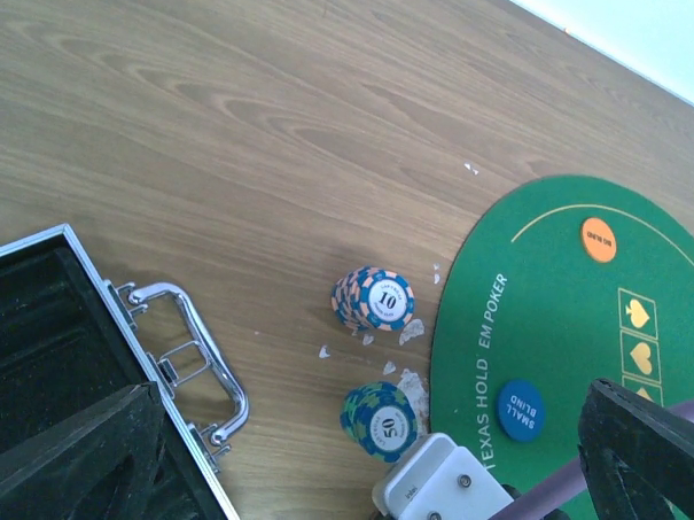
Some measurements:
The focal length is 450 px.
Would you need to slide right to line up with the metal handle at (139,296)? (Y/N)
N
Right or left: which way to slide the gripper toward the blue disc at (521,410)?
right
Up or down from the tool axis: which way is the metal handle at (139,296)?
down
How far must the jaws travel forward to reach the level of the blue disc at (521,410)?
20.4 centimeters
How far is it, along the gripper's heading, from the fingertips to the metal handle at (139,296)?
15.7 centimeters
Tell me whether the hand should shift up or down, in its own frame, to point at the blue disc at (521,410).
down
